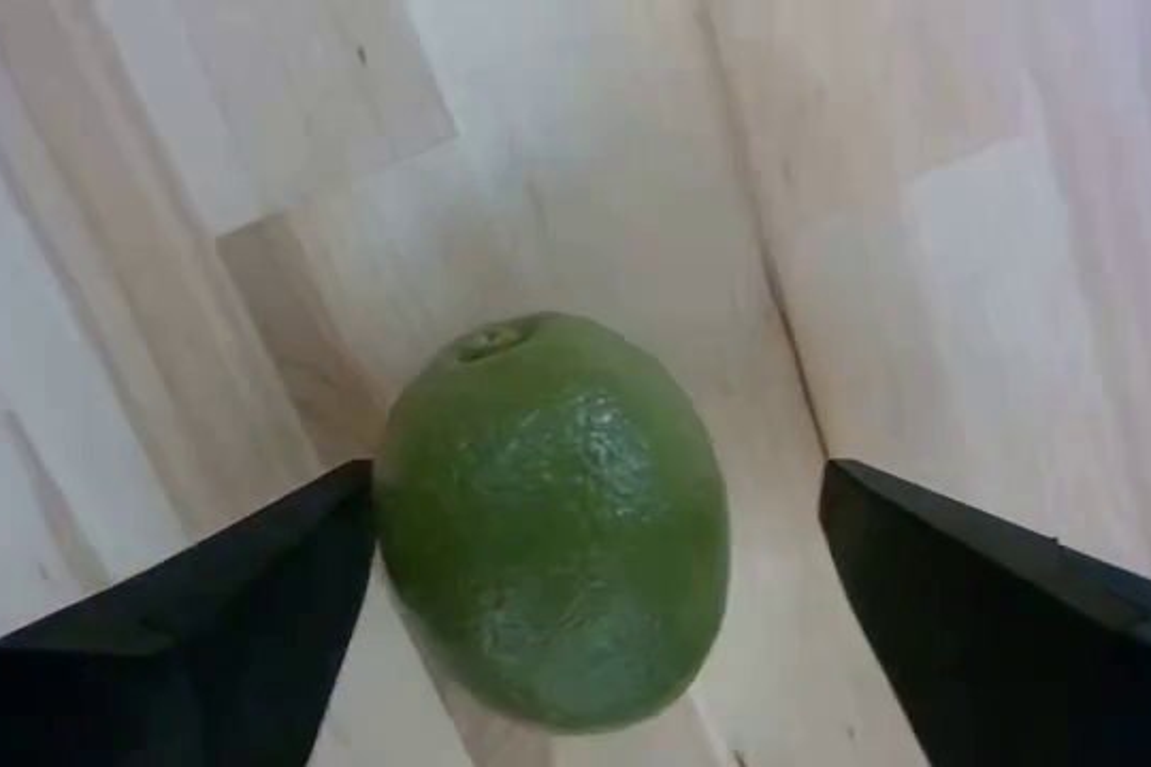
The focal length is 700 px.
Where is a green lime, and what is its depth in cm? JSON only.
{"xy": [553, 523], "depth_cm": 8.1}
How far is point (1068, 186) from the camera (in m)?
0.11
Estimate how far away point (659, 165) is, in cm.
11.2
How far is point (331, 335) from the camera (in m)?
0.12
